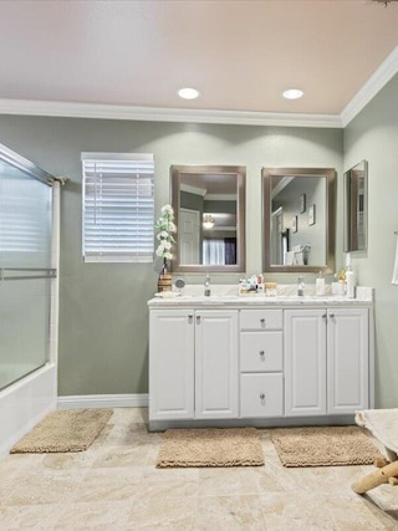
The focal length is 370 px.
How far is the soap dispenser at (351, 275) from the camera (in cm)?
283.0
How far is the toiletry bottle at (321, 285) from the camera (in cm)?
296.9
